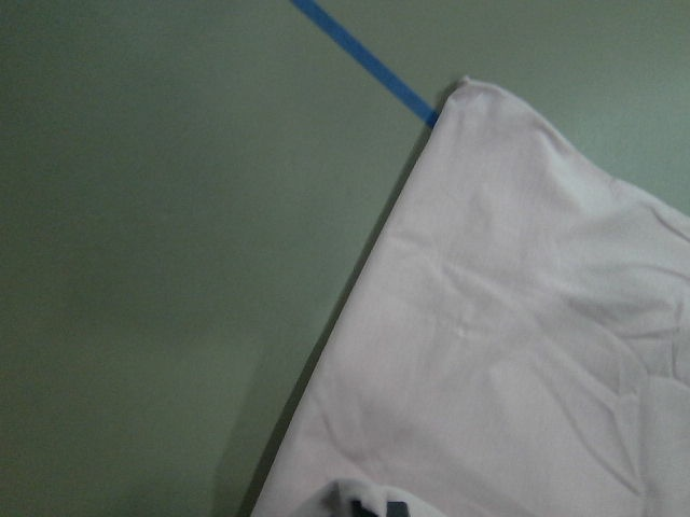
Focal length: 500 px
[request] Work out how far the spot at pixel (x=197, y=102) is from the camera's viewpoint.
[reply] 25.1 cm.
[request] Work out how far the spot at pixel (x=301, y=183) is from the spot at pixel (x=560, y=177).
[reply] 15.6 cm.
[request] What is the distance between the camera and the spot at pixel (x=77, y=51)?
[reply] 24.0 cm.
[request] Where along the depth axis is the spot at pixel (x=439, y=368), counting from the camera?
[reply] 26.1 cm.
